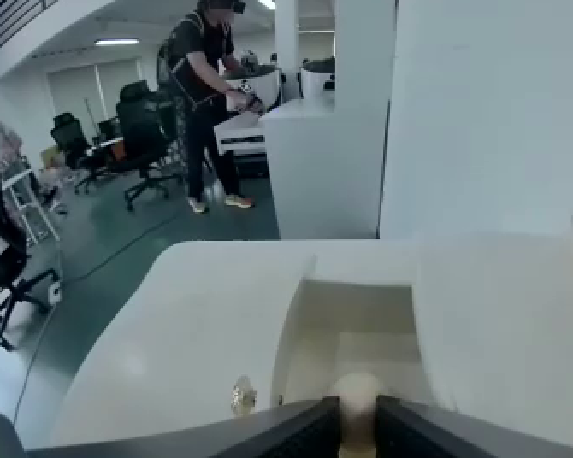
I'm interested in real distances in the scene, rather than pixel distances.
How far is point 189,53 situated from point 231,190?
3.616 ft

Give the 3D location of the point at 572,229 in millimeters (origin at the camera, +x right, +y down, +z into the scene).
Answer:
(211, -8, 118)

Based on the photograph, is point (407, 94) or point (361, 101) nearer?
point (407, 94)

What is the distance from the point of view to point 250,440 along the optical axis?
62 mm

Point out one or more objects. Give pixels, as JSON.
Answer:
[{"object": "open drawer", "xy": [346, 323]}]

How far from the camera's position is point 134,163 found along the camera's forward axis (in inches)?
99.44

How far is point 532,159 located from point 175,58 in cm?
204.4

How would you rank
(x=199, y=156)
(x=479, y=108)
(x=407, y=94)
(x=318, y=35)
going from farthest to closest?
(x=318, y=35), (x=199, y=156), (x=407, y=94), (x=479, y=108)

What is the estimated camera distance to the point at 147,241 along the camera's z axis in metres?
2.11

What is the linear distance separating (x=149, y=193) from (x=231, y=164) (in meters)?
1.20

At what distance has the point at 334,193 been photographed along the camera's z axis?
1.42 meters

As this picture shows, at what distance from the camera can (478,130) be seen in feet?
0.98

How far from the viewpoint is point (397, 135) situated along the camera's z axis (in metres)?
0.93

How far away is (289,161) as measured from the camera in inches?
53.72

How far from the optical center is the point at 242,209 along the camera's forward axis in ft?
7.55

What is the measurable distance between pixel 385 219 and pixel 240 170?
195.6 centimetres

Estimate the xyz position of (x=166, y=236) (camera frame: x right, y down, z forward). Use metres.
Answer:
(-0.974, 0.046, 2.122)

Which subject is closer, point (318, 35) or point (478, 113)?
point (478, 113)
